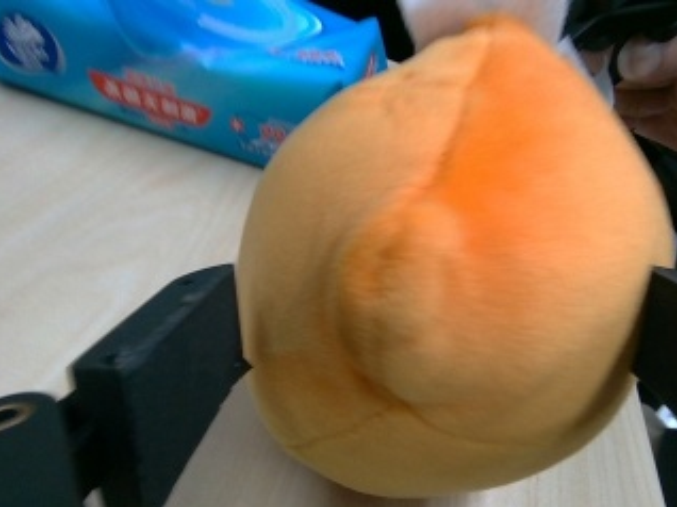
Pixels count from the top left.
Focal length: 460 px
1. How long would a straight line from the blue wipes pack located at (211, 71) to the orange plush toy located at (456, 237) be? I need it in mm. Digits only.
192
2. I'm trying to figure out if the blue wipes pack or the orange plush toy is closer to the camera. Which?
orange plush toy
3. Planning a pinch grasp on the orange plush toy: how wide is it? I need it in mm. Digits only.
92
